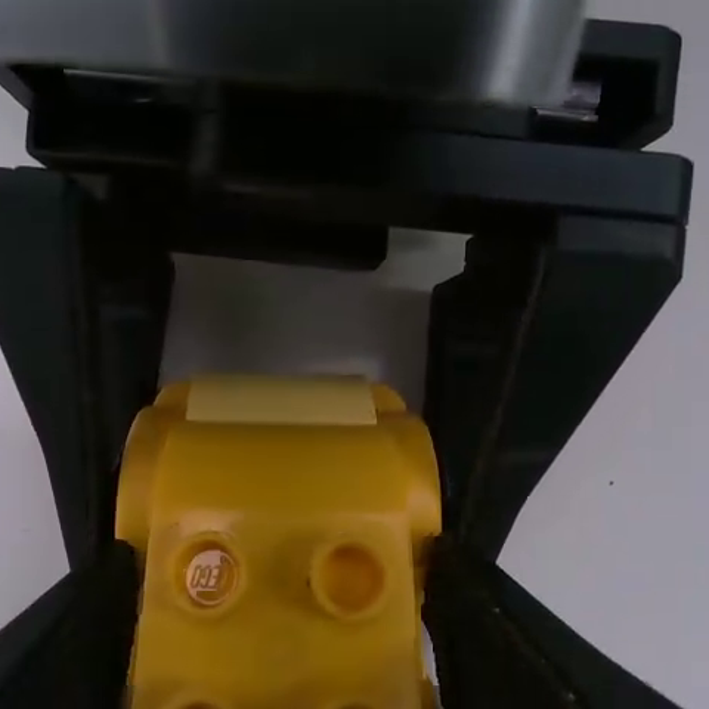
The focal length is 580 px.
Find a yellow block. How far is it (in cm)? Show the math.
Pixel: (278, 525)
Edges: (132, 543), (426, 543)
Size in pixels = 426 - 132 = 294 px
Physical size: about 4.4 cm
Depth = focal length * physical size / size in pixels = 580 * 4.4 / 294 = 8.7 cm
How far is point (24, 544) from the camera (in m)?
0.122
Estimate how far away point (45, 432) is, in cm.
9.4
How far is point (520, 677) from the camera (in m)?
0.061
